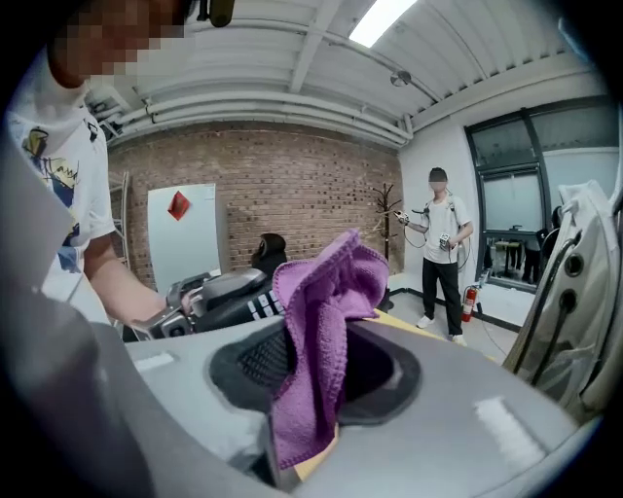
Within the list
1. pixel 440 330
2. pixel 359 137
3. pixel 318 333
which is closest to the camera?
pixel 318 333

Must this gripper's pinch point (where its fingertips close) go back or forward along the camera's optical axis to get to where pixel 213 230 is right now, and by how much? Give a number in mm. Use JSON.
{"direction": "forward", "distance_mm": 749}

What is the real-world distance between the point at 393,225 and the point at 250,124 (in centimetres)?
241.8

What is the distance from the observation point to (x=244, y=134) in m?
1.348

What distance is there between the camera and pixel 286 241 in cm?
163.4

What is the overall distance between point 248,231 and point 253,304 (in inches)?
59.34

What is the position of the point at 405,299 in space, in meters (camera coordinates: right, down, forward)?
(1.469, 0.860, 2.064)

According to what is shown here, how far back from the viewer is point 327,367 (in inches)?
2.95

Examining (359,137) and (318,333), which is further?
(359,137)

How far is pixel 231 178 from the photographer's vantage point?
4.469 feet

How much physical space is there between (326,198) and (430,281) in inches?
60.66

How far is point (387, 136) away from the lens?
169.9 centimetres

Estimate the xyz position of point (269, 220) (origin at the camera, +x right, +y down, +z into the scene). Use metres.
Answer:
(-0.480, -0.272, 1.547)

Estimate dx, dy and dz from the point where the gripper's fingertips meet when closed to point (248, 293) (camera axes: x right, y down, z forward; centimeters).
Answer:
(-6.0, -0.4, 3.4)

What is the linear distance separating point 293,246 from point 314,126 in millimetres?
1563

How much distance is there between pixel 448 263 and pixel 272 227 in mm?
1860

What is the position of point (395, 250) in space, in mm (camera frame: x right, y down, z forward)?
(1345, 83, 2236)

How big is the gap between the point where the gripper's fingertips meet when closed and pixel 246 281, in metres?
0.075

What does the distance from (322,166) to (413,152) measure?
5.205ft

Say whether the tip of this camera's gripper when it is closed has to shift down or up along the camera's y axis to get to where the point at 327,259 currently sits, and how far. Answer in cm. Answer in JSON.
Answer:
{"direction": "up", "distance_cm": 4.4}

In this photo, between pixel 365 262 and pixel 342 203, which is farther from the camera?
pixel 342 203

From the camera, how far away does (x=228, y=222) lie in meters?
1.402

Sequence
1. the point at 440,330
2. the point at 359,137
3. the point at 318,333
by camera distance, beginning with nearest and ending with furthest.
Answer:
the point at 318,333 → the point at 440,330 → the point at 359,137

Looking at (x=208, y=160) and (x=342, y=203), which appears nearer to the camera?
(x=208, y=160)

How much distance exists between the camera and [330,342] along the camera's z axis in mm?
82

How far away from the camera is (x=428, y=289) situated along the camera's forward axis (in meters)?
1.379

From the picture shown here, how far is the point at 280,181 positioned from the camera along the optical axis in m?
1.544
